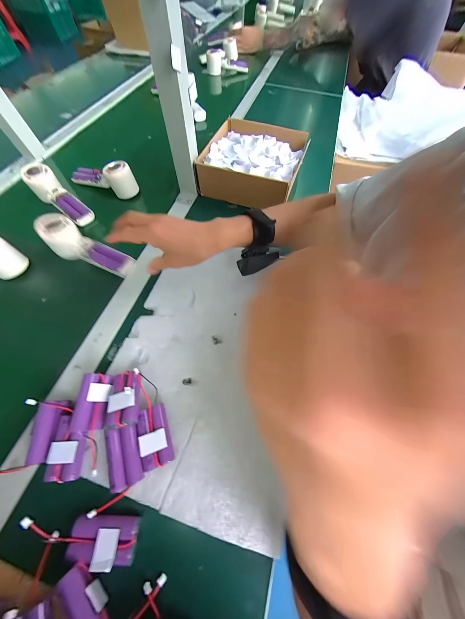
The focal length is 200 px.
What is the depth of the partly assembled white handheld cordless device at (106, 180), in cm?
46.2
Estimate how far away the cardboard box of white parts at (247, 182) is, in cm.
47.0
